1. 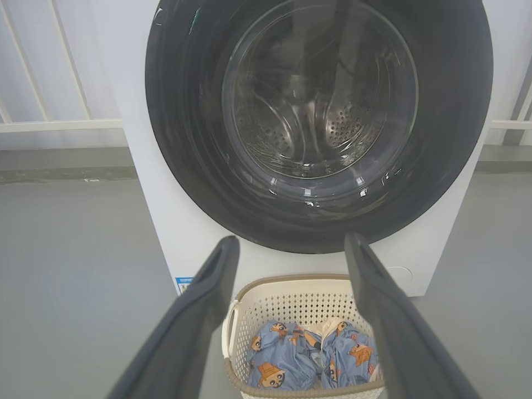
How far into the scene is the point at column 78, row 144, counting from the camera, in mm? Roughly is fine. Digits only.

1301

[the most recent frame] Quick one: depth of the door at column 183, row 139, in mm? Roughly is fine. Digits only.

412

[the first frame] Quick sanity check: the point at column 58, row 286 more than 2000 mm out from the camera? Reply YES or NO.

NO

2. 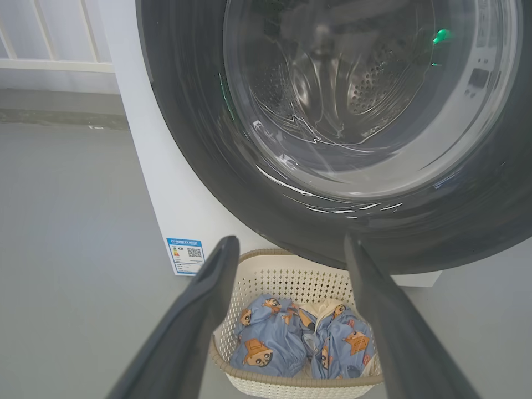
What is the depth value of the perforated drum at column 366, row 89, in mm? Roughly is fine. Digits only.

391

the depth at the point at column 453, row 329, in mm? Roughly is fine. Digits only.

523

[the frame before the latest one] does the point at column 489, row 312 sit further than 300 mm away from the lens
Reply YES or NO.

YES

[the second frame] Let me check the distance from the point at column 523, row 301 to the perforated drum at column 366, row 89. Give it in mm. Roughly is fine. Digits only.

632

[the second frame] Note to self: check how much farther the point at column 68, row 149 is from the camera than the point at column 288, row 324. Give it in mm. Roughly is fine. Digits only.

594

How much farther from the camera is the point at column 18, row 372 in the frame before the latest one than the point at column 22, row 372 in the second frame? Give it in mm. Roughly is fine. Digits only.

91

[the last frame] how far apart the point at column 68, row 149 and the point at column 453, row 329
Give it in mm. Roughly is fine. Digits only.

1334

